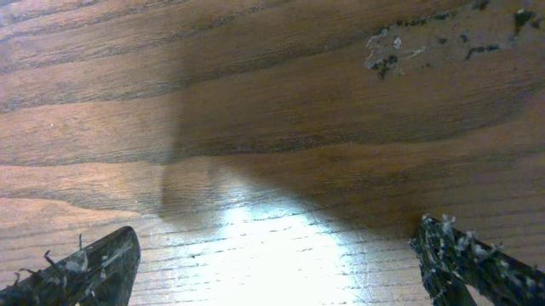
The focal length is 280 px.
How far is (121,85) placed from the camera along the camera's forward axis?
0.344ft

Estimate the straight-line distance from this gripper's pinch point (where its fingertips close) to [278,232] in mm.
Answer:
12

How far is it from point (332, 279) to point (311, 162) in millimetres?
47

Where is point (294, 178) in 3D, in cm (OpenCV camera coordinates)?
(0.9, 1.0, 10.1)

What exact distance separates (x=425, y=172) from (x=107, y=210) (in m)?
0.125

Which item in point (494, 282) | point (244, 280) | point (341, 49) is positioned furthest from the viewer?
point (244, 280)

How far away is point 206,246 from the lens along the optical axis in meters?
0.112

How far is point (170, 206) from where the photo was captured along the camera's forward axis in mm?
111

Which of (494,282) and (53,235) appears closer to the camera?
(494,282)

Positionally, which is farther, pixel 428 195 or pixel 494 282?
pixel 428 195

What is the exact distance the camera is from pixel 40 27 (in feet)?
0.346

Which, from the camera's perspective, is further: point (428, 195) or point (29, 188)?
point (29, 188)

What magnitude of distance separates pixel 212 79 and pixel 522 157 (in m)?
0.106

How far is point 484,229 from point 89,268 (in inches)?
4.82

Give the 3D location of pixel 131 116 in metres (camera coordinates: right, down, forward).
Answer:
(-0.054, -0.014, 0.106)

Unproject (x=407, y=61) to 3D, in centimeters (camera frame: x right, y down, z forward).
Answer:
(4.4, -2.9, 8.8)

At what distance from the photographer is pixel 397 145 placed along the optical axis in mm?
93

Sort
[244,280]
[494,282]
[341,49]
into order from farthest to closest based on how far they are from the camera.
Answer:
1. [244,280]
2. [341,49]
3. [494,282]

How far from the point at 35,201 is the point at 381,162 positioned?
146mm

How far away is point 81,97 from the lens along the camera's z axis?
0.108 m

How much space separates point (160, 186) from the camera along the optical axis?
11.0 centimetres

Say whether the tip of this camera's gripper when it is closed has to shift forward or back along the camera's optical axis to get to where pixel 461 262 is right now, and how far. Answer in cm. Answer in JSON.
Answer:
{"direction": "back", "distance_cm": 2.4}

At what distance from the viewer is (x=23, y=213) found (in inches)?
4.90

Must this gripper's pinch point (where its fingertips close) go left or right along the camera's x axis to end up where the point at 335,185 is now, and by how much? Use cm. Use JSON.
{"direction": "right", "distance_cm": 2.4}

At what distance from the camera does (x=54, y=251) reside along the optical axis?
126mm

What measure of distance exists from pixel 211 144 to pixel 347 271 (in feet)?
0.232

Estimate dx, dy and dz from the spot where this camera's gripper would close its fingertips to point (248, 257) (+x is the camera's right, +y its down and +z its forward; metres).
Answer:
(-0.008, 0.007, 0.016)
